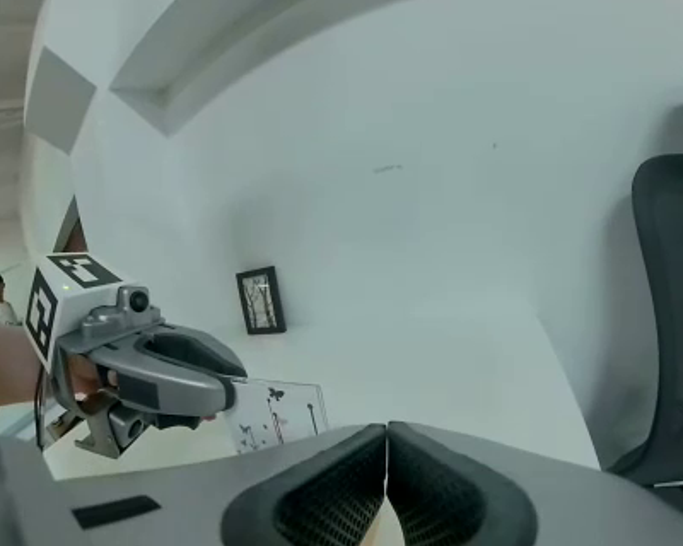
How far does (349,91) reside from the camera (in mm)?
397

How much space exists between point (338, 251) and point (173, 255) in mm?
466

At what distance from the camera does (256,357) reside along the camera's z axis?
51.0 centimetres

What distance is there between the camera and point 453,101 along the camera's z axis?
32.9 cm

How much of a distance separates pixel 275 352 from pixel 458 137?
1.661 feet

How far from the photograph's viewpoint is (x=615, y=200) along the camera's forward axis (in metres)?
0.248

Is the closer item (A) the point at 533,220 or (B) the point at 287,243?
(A) the point at 533,220

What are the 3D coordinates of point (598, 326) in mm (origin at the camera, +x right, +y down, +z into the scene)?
(428, 85, 298)

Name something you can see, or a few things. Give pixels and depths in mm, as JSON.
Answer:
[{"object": "card", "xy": [277, 418], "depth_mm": 152}]

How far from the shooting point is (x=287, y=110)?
1.502 feet

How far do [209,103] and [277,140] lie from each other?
0.243 m

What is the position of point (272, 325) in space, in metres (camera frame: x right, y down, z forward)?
(-0.161, 0.118, 0.592)

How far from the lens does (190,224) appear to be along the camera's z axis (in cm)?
67.7

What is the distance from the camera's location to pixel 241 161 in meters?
0.540

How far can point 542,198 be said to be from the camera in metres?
0.306

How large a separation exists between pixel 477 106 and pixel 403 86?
0.119 m

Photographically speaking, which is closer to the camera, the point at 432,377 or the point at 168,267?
the point at 432,377

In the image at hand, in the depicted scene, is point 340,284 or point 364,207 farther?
point 340,284
